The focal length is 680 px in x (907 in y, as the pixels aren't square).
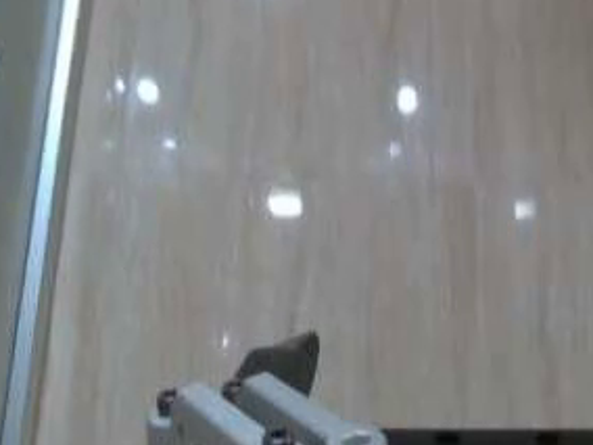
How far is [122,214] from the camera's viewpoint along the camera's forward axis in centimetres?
116.2

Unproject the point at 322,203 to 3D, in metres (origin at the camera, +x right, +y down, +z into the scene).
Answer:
(0.046, -0.024, 1.161)

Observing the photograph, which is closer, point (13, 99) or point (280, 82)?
point (13, 99)

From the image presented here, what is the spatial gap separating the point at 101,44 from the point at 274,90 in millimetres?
292

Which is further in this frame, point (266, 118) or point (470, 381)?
point (266, 118)

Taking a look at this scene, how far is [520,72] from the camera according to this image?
1.203m

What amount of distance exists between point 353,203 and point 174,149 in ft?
0.991

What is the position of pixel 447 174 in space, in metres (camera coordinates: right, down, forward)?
(0.263, -0.062, 1.167)

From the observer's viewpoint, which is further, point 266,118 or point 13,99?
point 266,118

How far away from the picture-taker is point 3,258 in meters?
1.067

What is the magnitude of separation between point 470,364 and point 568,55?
0.486m

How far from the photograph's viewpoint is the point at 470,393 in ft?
3.556

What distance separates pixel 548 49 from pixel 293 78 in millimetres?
480

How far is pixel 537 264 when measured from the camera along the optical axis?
112.8 cm

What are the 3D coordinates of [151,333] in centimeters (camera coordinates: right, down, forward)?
(-21.2, 12.3, 112.0)

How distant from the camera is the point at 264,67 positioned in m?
1.214

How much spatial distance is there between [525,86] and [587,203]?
19.9 centimetres

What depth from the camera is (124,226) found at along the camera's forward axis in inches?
45.55

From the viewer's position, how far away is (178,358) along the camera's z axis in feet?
3.634

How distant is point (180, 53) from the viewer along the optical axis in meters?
1.220

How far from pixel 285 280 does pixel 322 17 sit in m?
0.366
